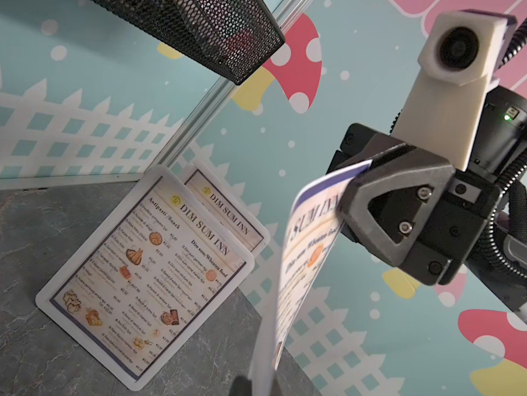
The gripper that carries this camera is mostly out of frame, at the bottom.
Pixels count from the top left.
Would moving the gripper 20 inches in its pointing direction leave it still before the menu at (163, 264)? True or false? false
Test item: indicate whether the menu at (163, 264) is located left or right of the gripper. Left!
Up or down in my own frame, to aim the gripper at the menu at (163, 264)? Down
